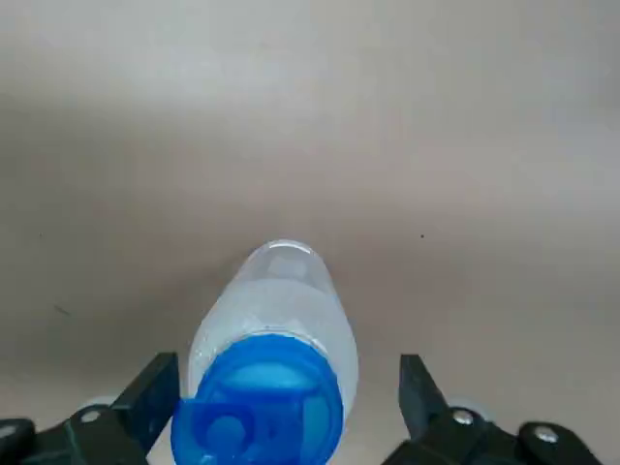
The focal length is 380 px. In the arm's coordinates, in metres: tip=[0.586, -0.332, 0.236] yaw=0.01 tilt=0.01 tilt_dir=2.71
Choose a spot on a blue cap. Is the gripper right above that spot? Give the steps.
Blue cap: pixel (265, 407)
Going straight down, the gripper lands at: (291, 359)
Gap right in the image ≈ -0.006 m
Gap up in the image ≈ 0.000 m
Image right, in the arm's axes = (cos(yaw), sin(yaw)) = (cos(0.01), sin(0.01)) = (1.000, 0.010)
Image up, in the arm's axes = (-sin(yaw), cos(yaw)) = (-0.010, 1.000)
Move = gap right × image right + gap up × image up = -0.006 × (1.000, 0.010) + 0.000 × (-0.010, 1.000) = (-0.006, 0.000) m
Goal = tip + move = (0.586, -0.332) + (-0.006, 0.000) = (0.580, -0.332) m
Distance to move = √((-0.006)² + 0.000²) = 0.006 m
Lined up (within 0.02 m)? 0.006 < 0.02, so yes
